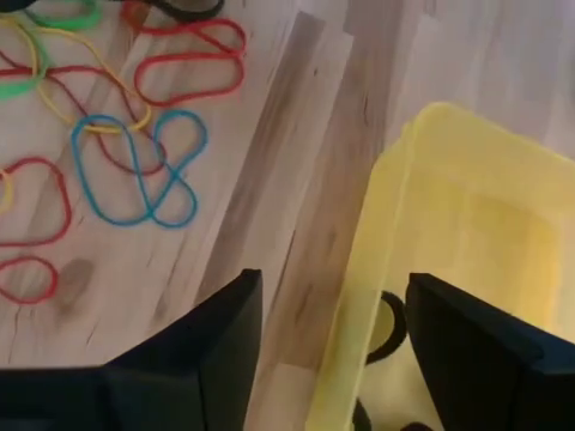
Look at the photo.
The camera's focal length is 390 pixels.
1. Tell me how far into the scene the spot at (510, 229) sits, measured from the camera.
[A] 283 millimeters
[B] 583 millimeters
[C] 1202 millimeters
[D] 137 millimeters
[A] 283 millimeters
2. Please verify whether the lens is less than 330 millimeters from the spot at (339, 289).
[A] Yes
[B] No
[A] Yes
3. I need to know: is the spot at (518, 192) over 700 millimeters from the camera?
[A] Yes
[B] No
[B] No
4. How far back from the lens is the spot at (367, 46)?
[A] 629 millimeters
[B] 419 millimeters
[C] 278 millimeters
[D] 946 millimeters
[C] 278 millimeters
